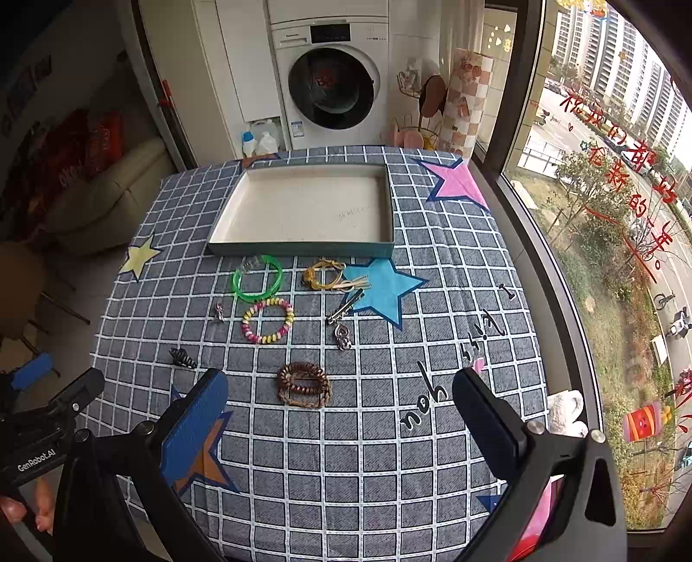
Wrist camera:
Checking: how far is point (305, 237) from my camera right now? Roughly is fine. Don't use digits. Four hundred fifteen millimetres.
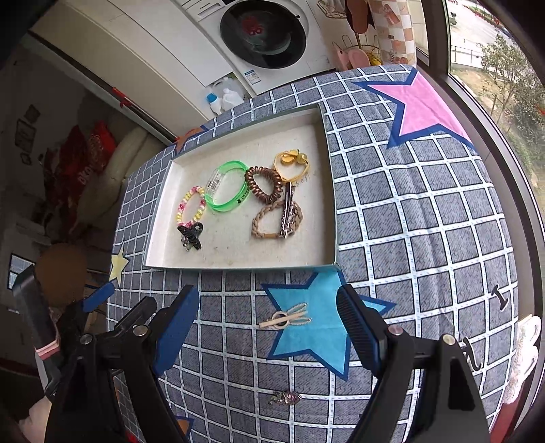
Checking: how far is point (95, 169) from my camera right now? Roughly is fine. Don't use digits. One thousand two hundred ninety millimetres.
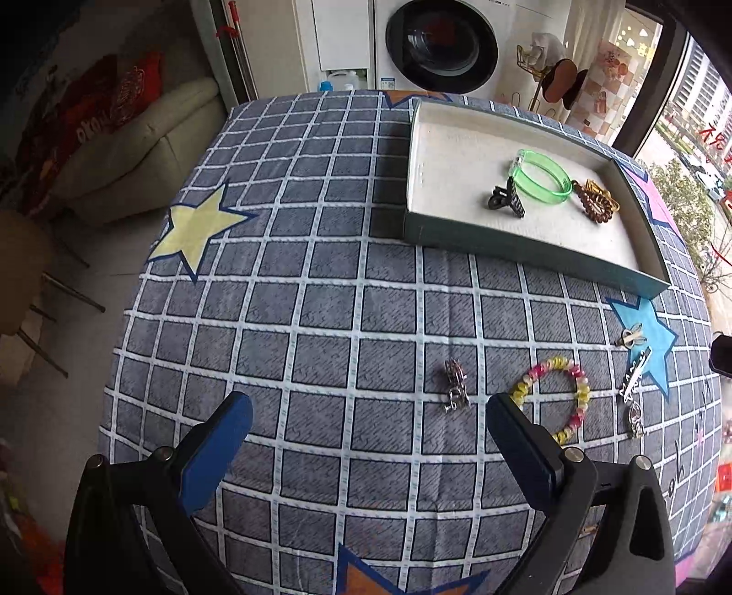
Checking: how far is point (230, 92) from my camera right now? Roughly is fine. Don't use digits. Eight hundred two millimetres.
